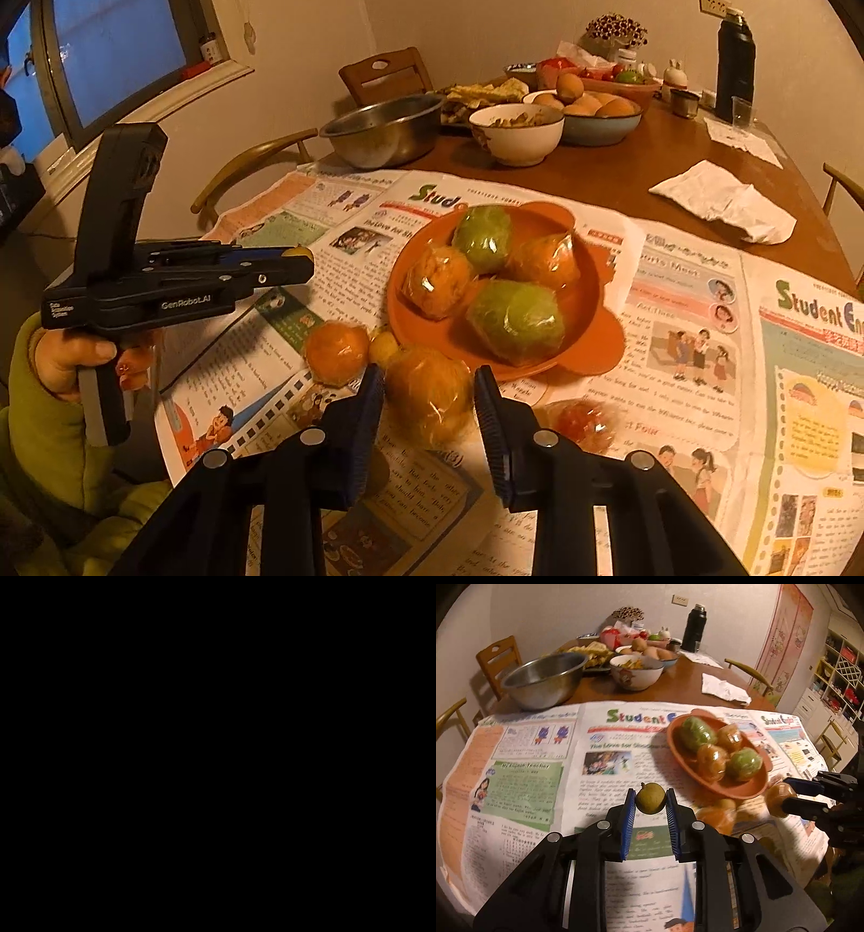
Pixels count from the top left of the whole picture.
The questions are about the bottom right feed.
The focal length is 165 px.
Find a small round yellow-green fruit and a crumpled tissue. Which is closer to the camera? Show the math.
Small round yellow-green fruit: pixel (652, 802), depth ~ 11.0 cm
Crumpled tissue: pixel (724, 690), depth ~ 41.6 cm
Comparison: 11.0 < 41.6
Closer: small round yellow-green fruit
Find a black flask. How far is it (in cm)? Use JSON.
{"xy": [694, 630], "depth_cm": 65.0}
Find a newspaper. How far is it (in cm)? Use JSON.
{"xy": [543, 771], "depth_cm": 17.0}
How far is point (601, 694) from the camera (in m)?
0.307
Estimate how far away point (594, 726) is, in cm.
22.9
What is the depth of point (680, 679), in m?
0.412
